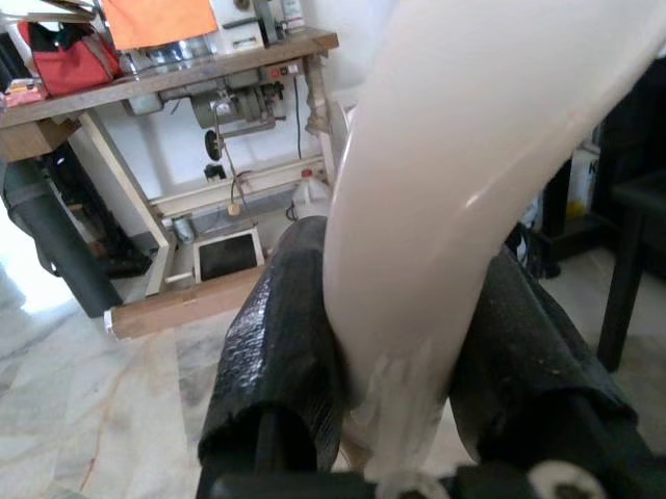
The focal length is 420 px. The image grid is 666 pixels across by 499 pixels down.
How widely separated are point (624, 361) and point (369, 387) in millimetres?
1085

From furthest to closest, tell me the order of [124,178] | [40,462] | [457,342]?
1. [124,178]
2. [40,462]
3. [457,342]

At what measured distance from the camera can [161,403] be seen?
1062 mm

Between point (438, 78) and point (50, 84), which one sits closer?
point (438, 78)

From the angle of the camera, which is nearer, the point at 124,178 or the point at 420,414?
the point at 420,414

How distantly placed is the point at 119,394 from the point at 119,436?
0.14m

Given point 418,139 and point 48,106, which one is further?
point 48,106

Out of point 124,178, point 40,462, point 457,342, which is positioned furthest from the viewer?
point 124,178

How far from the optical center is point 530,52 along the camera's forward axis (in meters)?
0.07

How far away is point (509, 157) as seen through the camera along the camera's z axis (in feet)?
0.25

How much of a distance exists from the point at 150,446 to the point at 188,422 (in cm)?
9.5

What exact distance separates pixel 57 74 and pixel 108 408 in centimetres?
87.8

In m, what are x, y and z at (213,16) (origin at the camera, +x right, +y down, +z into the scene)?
(-0.329, -0.622, 1.144)

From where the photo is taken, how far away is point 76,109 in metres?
1.08

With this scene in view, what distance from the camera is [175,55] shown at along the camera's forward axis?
50.29 inches

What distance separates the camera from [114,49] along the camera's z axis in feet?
3.90

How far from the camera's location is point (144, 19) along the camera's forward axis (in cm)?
108.8

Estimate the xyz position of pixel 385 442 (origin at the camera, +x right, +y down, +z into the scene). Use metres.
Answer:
(0.009, 0.036, 0.077)

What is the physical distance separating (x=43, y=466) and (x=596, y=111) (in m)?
1.29

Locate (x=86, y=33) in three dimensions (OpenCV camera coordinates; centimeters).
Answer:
(-65.6, -55.7, 111.2)

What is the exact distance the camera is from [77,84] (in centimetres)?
112.4

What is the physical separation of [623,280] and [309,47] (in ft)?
3.04

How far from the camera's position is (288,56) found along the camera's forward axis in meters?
1.13
